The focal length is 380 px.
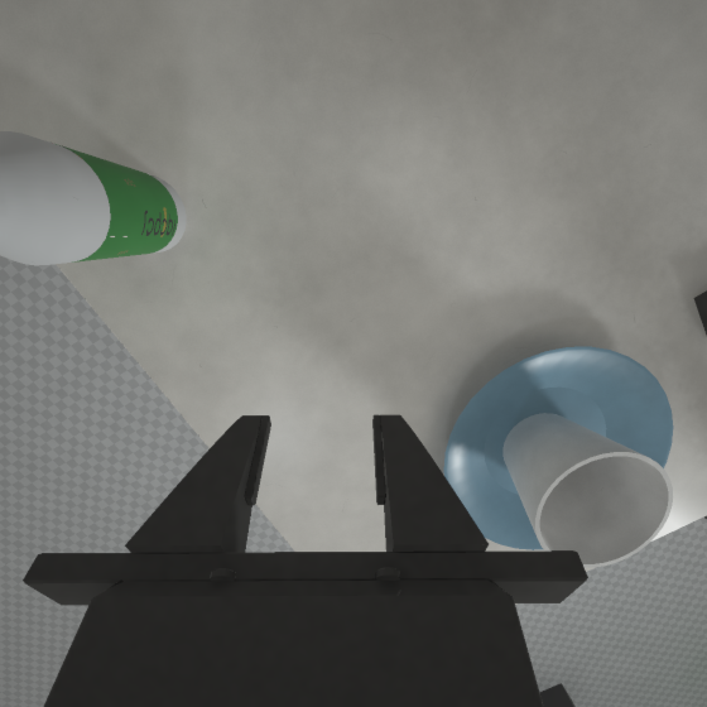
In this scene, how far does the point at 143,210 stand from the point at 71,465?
1.32 metres

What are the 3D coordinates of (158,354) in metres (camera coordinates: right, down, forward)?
(-0.144, 0.000, 0.280)

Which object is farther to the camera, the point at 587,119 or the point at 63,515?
the point at 63,515

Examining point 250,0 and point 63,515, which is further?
point 63,515

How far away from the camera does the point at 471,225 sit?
0.26 m

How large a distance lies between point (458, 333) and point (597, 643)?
1.98 metres

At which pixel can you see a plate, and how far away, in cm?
[563, 392], 30.3 cm

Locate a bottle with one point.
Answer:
[80,206]

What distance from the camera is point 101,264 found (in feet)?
0.85

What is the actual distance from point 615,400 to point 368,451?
0.20m

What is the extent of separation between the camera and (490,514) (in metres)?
0.32

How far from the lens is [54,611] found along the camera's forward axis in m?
1.35

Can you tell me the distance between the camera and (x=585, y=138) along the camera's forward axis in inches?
9.89

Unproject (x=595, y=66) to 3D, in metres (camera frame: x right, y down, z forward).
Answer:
(0.153, -0.181, 0.239)

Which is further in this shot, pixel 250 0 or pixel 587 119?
pixel 587 119

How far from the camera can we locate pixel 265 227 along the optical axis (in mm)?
257

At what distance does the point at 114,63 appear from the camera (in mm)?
225

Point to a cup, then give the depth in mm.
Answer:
[591, 496], 292 mm

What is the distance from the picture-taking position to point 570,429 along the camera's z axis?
10.59 inches

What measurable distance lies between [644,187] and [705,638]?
224.7 centimetres
